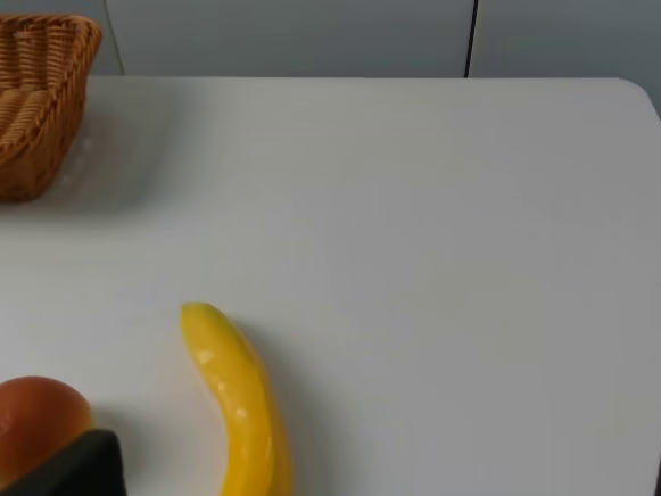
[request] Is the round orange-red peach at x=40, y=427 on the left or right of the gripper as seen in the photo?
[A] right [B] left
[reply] [B] left
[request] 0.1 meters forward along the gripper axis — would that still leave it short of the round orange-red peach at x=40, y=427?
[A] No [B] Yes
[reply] [B] Yes
